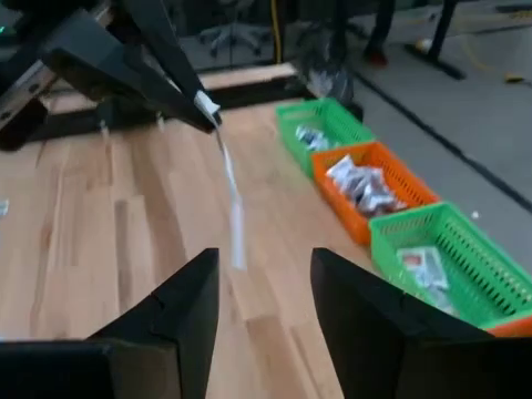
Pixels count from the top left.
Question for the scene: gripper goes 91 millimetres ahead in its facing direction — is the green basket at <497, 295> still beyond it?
Yes
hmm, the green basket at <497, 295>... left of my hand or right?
Right
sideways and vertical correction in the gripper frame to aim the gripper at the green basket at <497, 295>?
Right by 271 millimetres and down by 176 millimetres
